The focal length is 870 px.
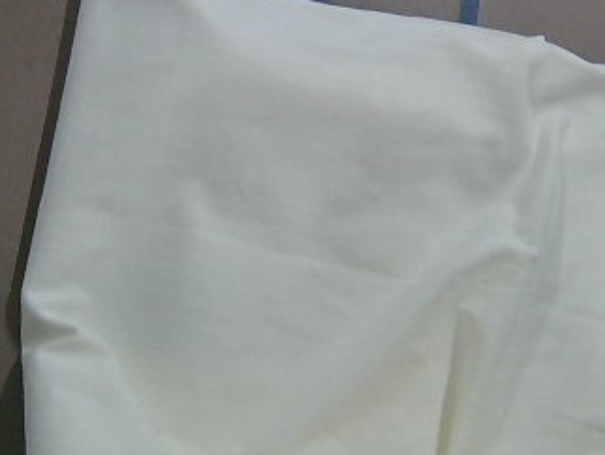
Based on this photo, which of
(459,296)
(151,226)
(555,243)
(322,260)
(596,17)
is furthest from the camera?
(596,17)

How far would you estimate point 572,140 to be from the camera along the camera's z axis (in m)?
0.447

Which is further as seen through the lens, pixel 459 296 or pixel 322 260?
pixel 459 296

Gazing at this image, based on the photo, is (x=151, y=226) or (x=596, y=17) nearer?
(x=151, y=226)

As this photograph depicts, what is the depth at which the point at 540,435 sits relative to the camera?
0.404 m

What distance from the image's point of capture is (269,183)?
0.377m

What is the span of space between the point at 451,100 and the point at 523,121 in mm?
44

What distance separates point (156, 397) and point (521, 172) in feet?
0.691

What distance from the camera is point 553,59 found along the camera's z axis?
1.484 feet

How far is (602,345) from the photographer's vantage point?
0.430m

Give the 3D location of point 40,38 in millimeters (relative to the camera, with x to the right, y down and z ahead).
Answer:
(-112, -80, 375)

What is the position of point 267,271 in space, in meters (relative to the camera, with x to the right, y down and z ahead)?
(-0.015, 0.019, 0.369)

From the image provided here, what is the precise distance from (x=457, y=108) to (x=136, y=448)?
8.54 inches

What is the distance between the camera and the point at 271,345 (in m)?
0.363

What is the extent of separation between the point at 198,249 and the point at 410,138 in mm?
119

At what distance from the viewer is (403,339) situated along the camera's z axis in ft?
1.273

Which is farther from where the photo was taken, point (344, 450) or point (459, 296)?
point (459, 296)

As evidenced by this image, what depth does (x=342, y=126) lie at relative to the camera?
1.301 ft

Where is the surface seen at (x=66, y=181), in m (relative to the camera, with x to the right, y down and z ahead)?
(-0.095, -0.018, 0.353)

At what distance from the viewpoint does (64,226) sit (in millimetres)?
350

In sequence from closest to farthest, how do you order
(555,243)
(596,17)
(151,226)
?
(151,226) → (555,243) → (596,17)

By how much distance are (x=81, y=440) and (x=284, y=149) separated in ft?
0.484

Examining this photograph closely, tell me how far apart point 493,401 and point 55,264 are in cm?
20.3
